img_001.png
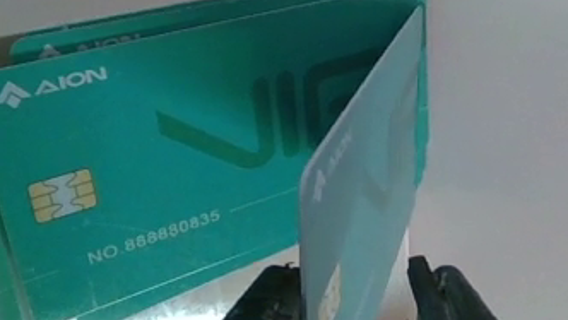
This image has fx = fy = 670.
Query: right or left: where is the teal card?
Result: left
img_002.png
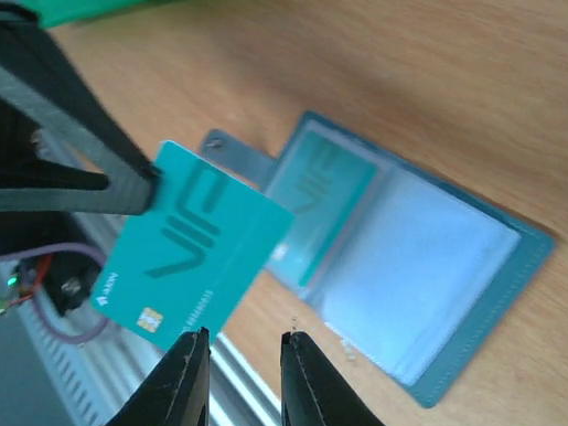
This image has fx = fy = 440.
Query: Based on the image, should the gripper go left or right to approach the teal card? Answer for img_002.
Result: left
